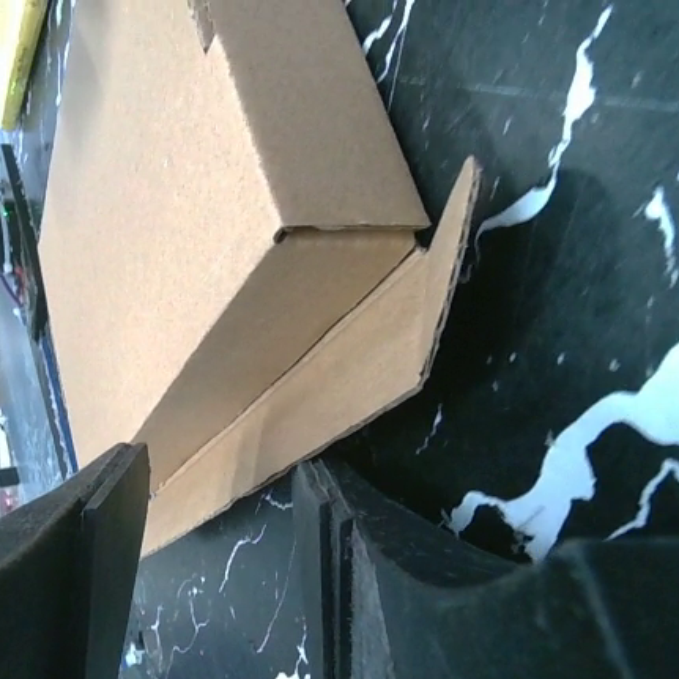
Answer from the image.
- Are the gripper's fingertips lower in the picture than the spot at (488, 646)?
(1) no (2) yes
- 1
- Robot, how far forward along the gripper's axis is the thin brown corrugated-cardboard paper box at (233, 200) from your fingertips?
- 0.4 inches
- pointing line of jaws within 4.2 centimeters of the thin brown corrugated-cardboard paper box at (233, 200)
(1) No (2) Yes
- 1
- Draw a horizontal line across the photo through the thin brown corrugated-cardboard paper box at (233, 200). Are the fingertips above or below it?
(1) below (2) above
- 1
